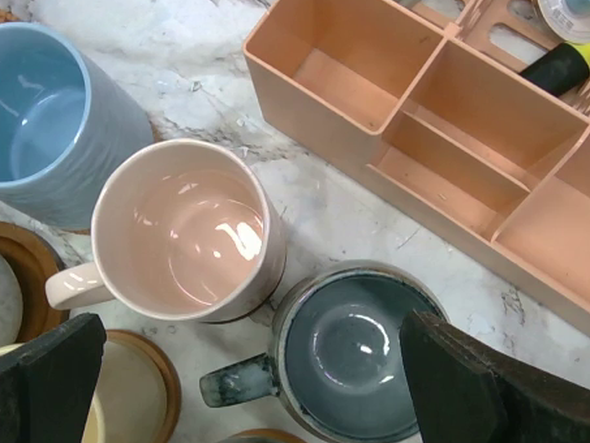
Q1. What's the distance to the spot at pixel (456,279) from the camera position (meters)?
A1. around 0.323 meters

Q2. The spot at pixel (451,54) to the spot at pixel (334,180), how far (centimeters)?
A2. around 10.7 centimeters

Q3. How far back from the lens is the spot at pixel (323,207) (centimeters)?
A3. around 33.6 centimeters

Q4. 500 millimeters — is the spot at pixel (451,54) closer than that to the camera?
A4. yes

